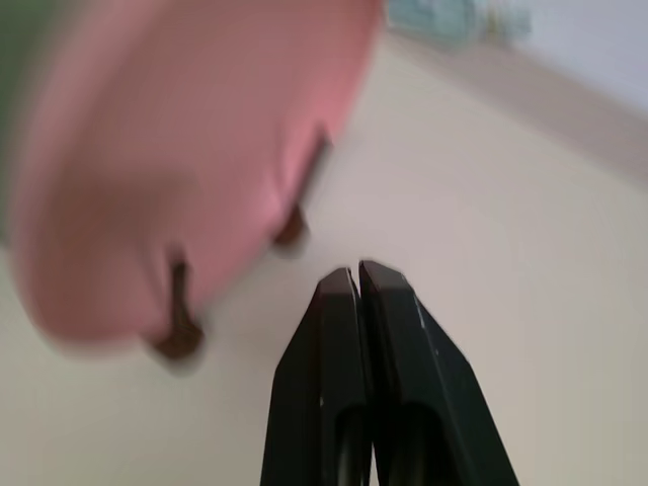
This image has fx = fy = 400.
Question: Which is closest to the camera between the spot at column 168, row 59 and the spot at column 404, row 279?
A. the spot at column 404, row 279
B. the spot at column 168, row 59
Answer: A

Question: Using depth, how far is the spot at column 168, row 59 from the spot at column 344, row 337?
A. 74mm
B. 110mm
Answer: B

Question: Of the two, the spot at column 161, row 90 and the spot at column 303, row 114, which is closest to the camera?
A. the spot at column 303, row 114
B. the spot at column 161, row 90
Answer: B

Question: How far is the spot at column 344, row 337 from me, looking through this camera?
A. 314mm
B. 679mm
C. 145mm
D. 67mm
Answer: D

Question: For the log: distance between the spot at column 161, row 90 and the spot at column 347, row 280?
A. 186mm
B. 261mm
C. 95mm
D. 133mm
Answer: C

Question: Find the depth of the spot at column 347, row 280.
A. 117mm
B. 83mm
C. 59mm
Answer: B

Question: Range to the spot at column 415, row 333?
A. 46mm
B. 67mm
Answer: B

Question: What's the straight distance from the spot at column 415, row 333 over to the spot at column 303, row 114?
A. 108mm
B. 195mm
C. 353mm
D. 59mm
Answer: B

